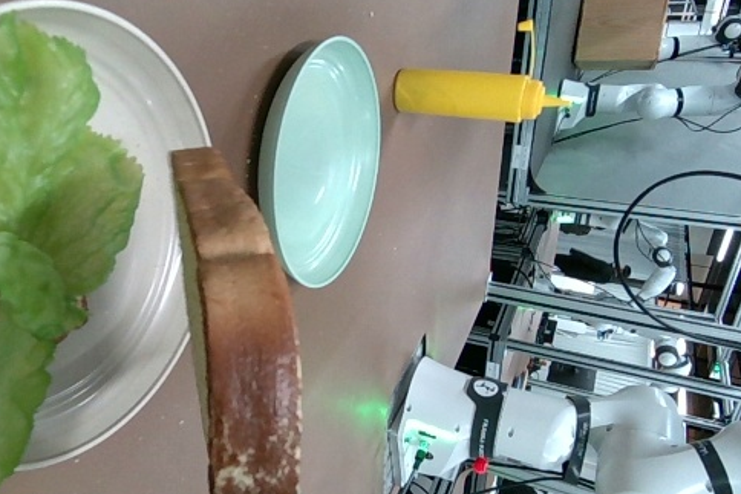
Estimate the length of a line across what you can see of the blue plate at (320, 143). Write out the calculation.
Physical span ≈ 19.6 cm
Edges: (305, 284), (332, 37)
Apparent span = √((332 − 305)² + (284 − 37)²) = 248 px
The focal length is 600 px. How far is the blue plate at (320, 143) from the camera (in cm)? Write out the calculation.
Depth = focal length × physical span / apparent span = 600 × 19.6 / 248 = 47.4 cm
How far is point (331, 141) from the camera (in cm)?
52.1
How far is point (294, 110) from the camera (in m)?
0.451
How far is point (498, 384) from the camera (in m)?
0.944
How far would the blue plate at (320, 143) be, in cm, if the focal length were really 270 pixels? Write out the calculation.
Depth = focal length × physical span / apparent span = 270 × 19.6 / 248 = 21.3 cm
